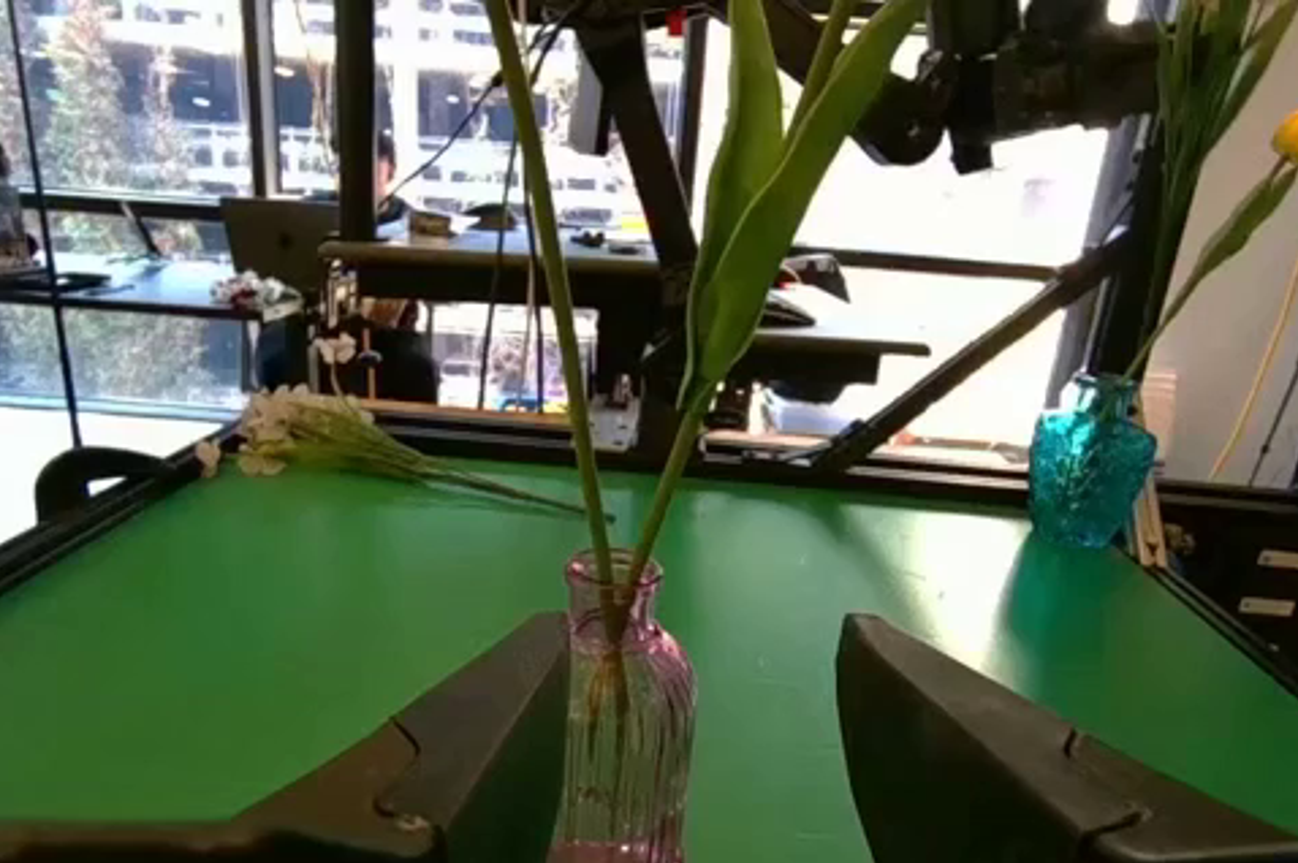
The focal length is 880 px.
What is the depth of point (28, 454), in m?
2.880
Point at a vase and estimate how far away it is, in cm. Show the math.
Location: (1095, 449)
Opposite edges: (1070, 543), (1112, 374)
Span in the image = √((1112 − 1070)² + (543 − 374)²) = 174 px
True span ≈ 13.4 cm
Distance = focal length × true span ÷ span in the image = 880 × 13.4 ÷ 174 = 67.8 cm
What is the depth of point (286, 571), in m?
0.536
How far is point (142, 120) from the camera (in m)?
2.955
